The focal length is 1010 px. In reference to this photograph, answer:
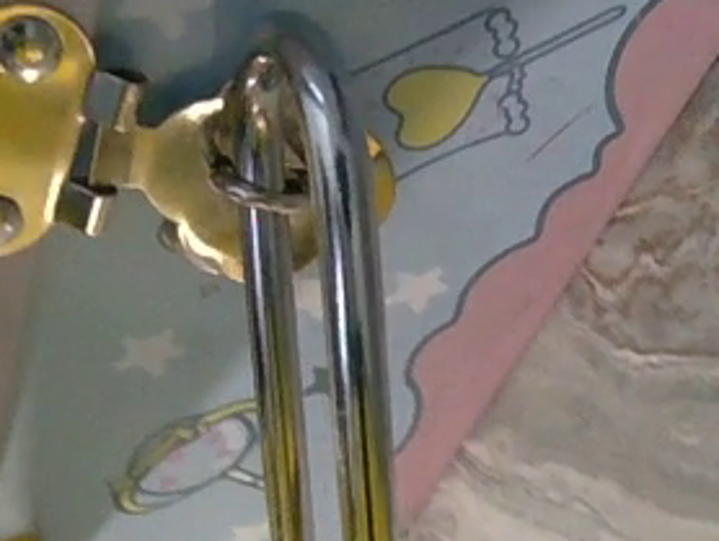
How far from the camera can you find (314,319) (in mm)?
108

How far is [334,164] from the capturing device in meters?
0.08

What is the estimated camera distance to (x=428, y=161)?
0.342ft

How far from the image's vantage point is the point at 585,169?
109mm

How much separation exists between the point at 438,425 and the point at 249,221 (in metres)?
0.05

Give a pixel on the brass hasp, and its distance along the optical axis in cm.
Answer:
(14,141), 9.0 cm

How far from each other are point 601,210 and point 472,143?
19 mm

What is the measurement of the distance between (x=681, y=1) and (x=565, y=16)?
0.01 metres

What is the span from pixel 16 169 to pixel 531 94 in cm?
4.8

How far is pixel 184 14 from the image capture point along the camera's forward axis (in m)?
0.09

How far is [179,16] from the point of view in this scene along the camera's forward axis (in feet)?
0.29

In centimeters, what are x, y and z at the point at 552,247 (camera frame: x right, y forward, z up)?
(2.2, 11.5, 0.3)

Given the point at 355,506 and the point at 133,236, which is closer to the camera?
the point at 355,506

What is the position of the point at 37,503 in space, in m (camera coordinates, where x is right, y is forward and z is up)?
(-0.036, 0.119, -0.027)

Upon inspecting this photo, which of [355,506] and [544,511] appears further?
[544,511]

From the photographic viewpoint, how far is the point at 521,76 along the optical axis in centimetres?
10.0

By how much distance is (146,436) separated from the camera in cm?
11.7

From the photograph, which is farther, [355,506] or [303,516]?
[303,516]
